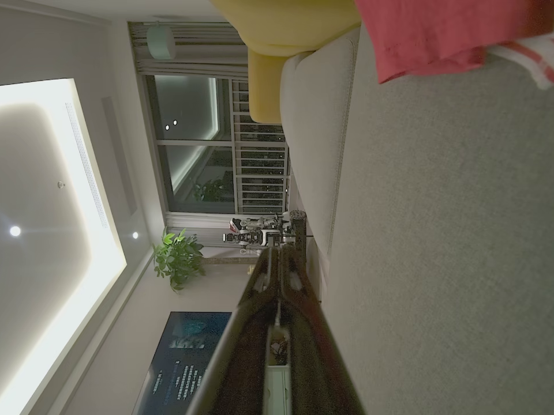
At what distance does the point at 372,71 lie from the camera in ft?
0.993

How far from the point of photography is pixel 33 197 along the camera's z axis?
2.396 metres

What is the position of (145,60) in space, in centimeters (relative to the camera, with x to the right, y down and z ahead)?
(-161.1, -179.9, 358.2)

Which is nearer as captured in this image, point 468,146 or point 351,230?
point 468,146

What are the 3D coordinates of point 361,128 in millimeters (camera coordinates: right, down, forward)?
(96, -89, 330)

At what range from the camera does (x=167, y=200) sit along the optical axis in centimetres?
442.8

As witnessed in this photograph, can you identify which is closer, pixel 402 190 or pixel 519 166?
pixel 519 166

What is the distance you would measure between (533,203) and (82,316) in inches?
139.20

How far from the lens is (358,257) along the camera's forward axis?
326mm

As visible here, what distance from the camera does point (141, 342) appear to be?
115.41 inches

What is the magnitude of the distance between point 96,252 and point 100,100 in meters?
1.745

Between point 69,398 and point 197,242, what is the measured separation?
225.0 cm

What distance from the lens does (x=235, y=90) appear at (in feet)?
12.964

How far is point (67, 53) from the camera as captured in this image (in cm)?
273.0

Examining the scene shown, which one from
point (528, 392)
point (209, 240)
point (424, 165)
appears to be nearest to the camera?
point (528, 392)

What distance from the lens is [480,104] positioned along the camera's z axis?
0.531 ft

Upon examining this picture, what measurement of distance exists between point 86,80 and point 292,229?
106.61 inches
